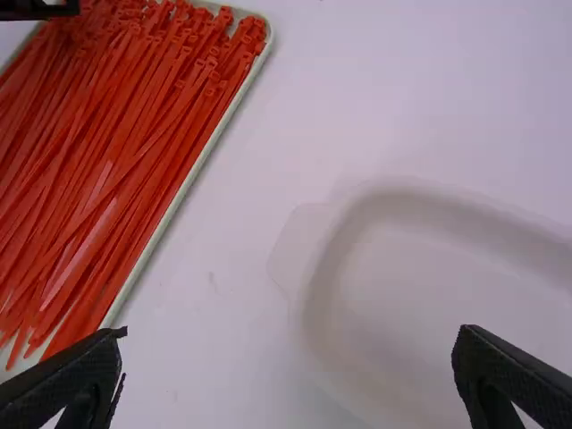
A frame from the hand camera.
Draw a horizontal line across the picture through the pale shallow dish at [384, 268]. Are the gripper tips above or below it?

In the picture, the gripper tips are below the pale shallow dish at [384, 268].

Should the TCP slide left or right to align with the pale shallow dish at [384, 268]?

Pretty sure it's right.

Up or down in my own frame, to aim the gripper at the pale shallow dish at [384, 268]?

Move the gripper down.

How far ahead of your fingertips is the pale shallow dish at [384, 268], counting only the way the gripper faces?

Estimated 0.138m.

